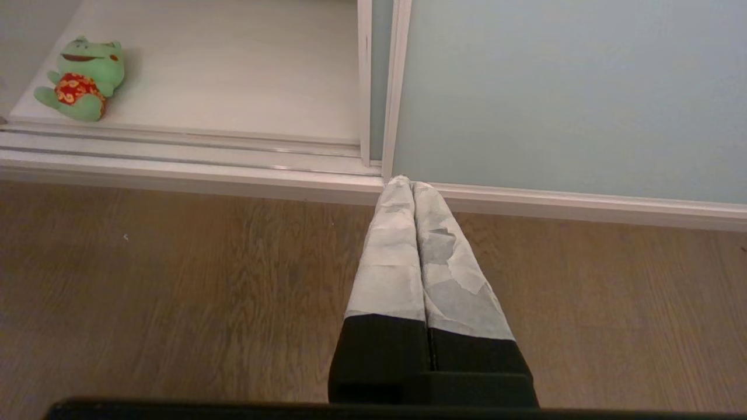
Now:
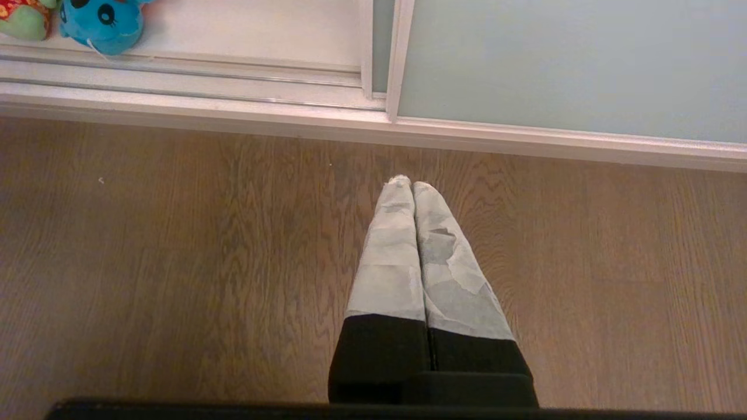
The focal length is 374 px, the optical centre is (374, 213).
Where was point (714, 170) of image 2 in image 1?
[674, 227]
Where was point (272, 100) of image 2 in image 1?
[280, 167]
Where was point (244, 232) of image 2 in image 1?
[252, 283]
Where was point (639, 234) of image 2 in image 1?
[615, 284]
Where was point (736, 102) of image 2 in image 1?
[671, 163]
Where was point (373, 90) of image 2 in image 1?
[371, 158]
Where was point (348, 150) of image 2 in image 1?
[348, 211]
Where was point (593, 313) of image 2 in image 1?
[581, 359]
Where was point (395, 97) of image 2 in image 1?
[389, 162]
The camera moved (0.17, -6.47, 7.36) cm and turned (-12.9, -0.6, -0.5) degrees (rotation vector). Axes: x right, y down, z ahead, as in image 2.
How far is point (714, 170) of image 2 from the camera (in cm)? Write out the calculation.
In image 1: (674, 227)
Lens distortion: too large to triangulate
Depth by eye ≈ 77.3 cm
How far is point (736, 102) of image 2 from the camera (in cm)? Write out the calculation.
In image 1: (671, 163)
Lens distortion: too large to triangulate
Depth by eye ≈ 55.4 cm
